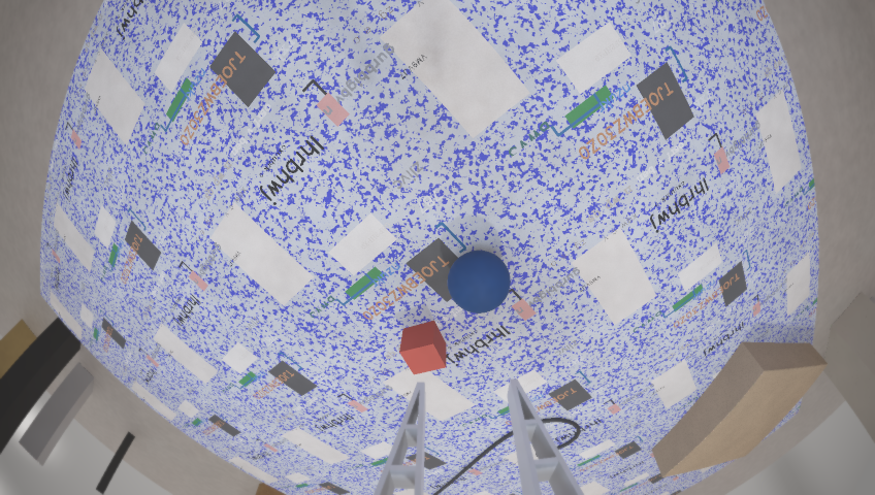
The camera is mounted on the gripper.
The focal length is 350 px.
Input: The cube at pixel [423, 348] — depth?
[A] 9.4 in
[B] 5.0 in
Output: A
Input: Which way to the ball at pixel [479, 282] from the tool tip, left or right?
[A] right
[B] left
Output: A
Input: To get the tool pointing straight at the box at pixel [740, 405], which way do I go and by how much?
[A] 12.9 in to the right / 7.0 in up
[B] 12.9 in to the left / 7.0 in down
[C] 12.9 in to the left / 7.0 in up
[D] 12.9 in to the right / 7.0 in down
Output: D
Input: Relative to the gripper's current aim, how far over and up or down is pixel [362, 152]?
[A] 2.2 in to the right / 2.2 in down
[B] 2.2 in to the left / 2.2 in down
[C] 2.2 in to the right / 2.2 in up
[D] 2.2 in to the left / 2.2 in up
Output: D
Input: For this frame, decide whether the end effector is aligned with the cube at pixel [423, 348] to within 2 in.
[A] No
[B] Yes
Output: A
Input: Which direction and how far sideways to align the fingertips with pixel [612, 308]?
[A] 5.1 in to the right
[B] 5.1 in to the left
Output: A
